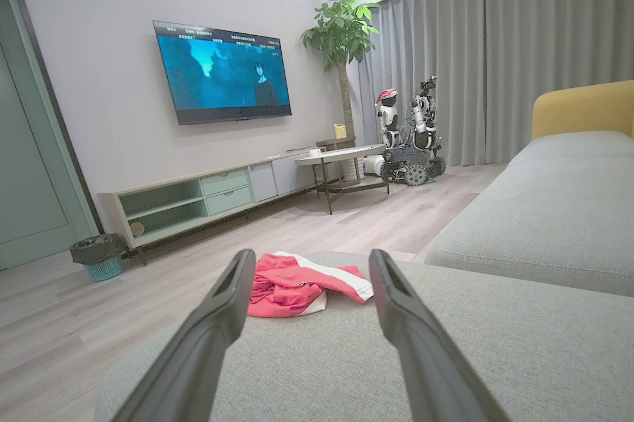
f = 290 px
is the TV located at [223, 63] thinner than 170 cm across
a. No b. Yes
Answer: b
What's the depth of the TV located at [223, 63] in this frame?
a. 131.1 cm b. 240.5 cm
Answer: b
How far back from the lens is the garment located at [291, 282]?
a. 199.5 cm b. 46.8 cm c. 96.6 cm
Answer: b
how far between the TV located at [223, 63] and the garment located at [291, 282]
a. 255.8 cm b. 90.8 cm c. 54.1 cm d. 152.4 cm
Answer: a
